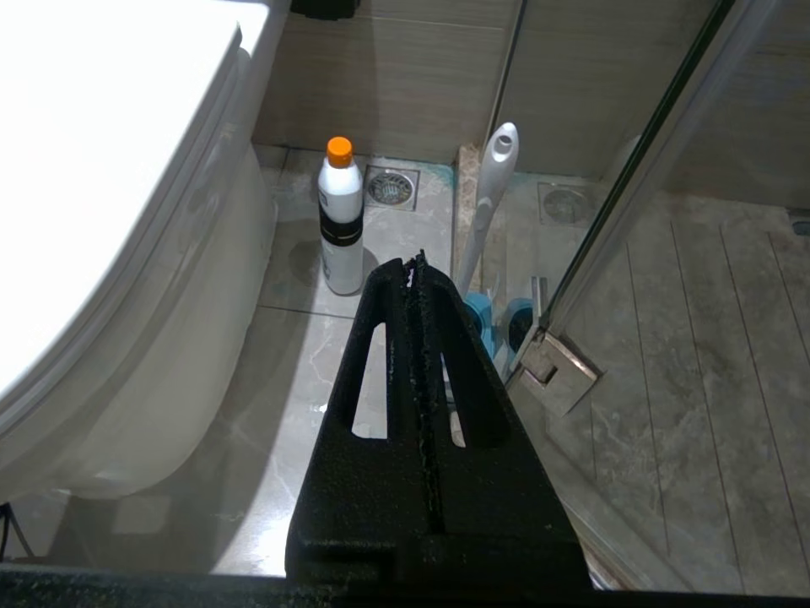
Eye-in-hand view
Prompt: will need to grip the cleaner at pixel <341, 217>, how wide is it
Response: ~0.062 metres

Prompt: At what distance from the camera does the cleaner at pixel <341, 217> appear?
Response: ~0.743 metres

